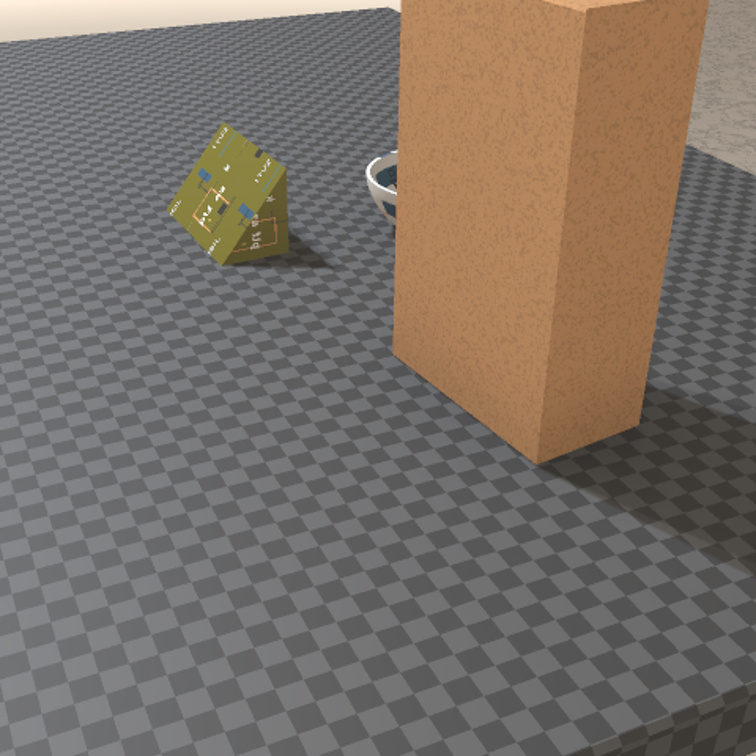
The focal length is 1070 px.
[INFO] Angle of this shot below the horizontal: 31 degrees
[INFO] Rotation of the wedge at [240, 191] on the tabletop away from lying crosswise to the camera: 61 degrees
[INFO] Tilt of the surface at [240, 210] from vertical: 39 degrees
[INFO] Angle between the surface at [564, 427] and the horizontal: 90 degrees
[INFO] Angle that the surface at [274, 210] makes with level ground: 90 degrees
